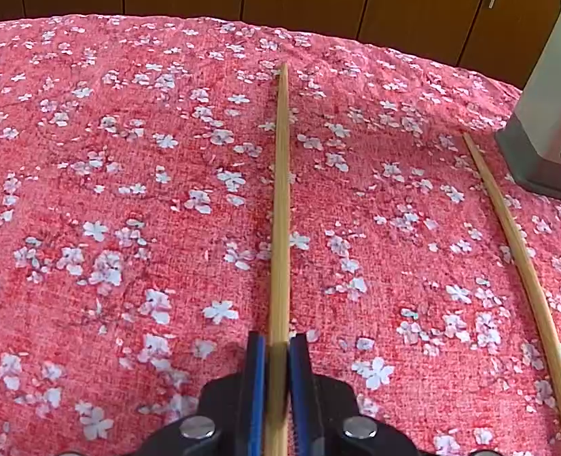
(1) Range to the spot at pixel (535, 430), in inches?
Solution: 4.7
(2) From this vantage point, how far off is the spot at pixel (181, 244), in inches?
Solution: 5.9
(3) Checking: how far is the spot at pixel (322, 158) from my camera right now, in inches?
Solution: 7.8
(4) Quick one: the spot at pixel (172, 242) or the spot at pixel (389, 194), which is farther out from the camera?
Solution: spot at pixel (389, 194)
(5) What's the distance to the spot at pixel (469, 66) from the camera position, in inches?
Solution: 50.8
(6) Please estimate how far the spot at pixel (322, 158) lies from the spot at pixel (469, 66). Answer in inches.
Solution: 54.4
